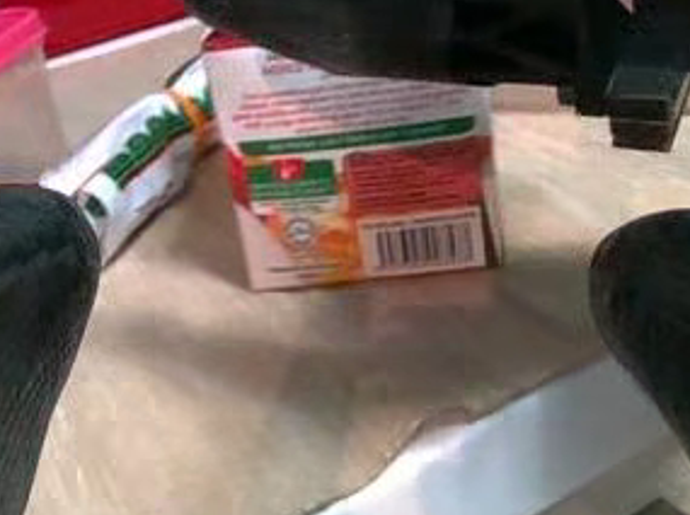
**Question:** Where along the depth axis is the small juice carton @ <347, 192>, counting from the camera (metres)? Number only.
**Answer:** 0.246

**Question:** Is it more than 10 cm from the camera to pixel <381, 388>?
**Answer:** Yes

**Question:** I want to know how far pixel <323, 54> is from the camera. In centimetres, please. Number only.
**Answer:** 15.9

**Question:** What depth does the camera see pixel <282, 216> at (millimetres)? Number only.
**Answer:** 251

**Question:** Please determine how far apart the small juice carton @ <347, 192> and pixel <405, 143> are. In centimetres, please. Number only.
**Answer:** 2.0

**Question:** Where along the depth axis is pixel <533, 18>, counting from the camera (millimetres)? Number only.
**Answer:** 141

